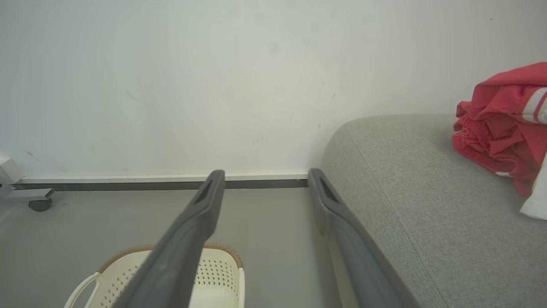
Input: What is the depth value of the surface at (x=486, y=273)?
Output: I'd estimate 187 millimetres.
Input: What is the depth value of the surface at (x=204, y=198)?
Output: I'd estimate 88 millimetres.
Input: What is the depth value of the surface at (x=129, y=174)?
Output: I'd estimate 721 millimetres.
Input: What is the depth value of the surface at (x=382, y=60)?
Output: I'd estimate 524 millimetres.
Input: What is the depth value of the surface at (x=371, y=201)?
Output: I'd estimate 315 millimetres.
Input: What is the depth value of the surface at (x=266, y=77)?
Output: I'd estimate 549 millimetres.
